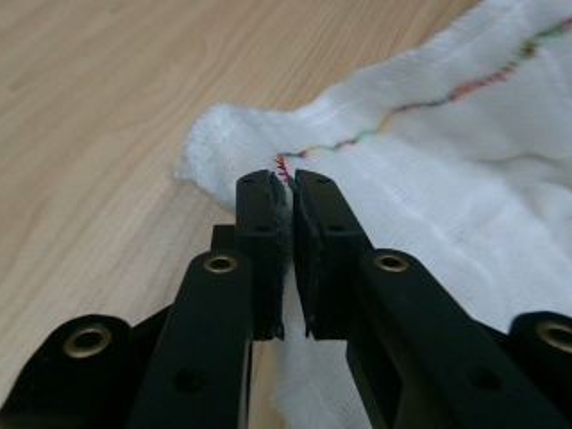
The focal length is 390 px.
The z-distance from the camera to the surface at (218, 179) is 12.4 cm.
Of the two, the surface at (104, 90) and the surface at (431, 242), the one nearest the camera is the surface at (431, 242).
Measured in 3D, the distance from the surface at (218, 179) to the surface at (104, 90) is 11.1 cm.
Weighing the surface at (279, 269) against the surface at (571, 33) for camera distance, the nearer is the surface at (279, 269).
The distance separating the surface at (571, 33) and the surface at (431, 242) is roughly 8.7 cm.
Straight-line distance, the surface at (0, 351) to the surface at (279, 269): 11.1 cm.
